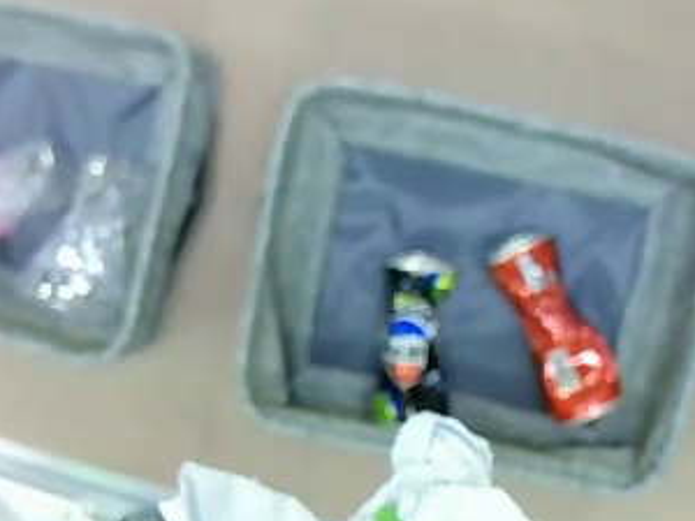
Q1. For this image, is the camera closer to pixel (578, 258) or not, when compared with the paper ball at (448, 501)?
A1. no

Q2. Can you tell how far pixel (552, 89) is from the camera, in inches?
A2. About 22.5 in.

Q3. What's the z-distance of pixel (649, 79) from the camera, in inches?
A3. Maybe 22.2 in.

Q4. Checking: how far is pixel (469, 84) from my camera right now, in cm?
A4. The depth is 57.8 cm.

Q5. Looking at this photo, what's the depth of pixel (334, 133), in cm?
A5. Approximately 57.1 cm.

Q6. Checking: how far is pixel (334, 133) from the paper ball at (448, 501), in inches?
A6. Just about 18.1 in.

